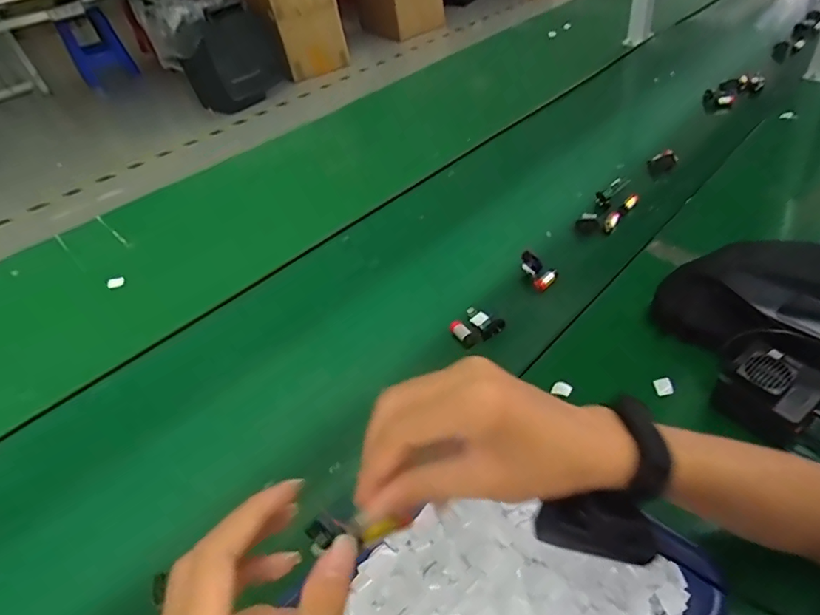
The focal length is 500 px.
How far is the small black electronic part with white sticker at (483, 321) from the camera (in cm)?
61.7
